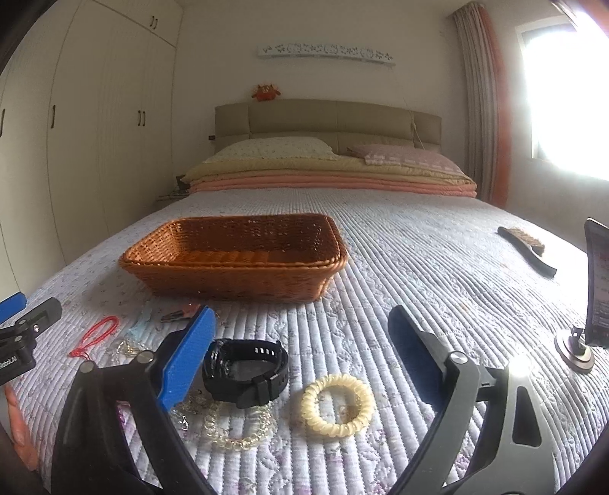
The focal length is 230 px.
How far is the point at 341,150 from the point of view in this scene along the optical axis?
5.208 feet

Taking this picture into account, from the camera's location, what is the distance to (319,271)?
0.716 feet

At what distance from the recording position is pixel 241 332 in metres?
0.218

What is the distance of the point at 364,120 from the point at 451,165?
2.423 feet

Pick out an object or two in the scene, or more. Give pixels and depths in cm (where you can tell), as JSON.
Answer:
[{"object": "round stand", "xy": [576, 357]}, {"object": "dark brush", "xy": [527, 255]}, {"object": "black wristwatch", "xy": [245, 371], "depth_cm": 17.4}, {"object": "clear bead bracelet", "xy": [236, 430]}, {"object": "cream spiral hair tie", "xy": [337, 403]}]

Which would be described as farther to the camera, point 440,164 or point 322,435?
point 440,164

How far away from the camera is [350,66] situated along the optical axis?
149.5 centimetres

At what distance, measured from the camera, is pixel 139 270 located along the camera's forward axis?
22.0 centimetres

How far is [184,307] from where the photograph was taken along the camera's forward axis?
0.809 ft

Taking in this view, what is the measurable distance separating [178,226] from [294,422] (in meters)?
0.362

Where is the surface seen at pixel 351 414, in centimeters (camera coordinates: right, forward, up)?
(3.4, 13.5, -11.9)

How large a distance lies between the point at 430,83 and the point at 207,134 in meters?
2.044

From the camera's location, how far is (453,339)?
0.194 m

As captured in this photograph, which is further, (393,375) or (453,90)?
(453,90)

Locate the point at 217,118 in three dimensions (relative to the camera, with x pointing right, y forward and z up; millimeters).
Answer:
(-667, 1553, 1010)

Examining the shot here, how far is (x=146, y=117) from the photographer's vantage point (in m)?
1.294

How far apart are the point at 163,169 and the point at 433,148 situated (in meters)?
2.280

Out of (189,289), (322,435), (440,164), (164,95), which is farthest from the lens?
(164,95)
